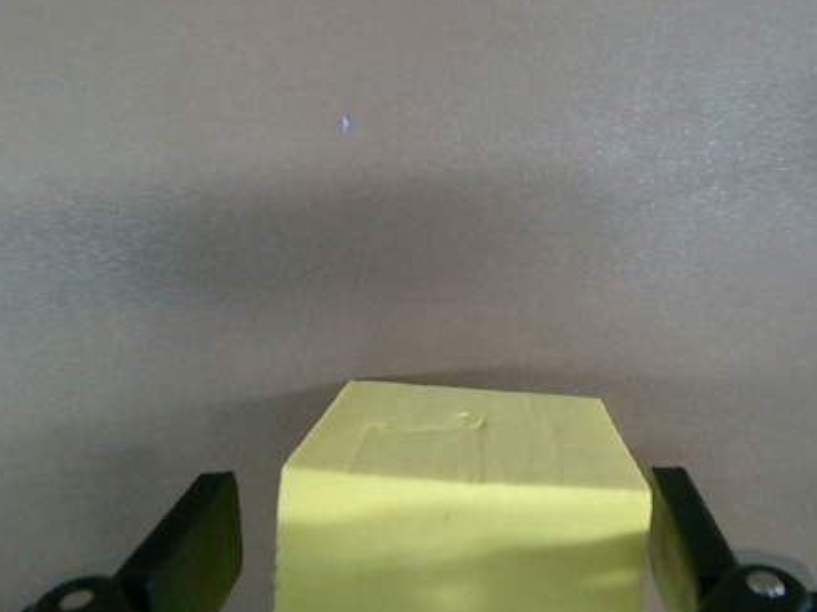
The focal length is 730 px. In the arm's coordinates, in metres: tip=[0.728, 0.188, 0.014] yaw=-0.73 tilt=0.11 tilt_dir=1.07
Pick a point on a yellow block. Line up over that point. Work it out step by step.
Yellow block: at (464, 527)
Where the gripper would land: (444, 486)
Error right in the picture ≈ 0.006 m
Error up in the picture ≈ 0.011 m (measured parallel to the ground, though from here the point appears below the landing spot)
Picture right, in the arm's axes = (cos(yaw), sin(yaw)) = (cos(-0.73), sin(-0.73)) = (0.745, -0.667)
Picture up, in the arm's axes = (-sin(yaw), cos(yaw)) = (0.667, 0.745)
Move = error right · picture right + error up · picture up = 0.006 · (0.745, -0.667) + 0.011 · (0.667, 0.745) = (0.012, 0.004) m
New position = tip + move = (0.728, 0.188) + (0.012, 0.004) = (0.740, 0.192) m
Length of the move = √(0.012² + 0.004²) = 0.013 m
Already lined up (within 0.02 m)? 0.013 < 0.02, so yes
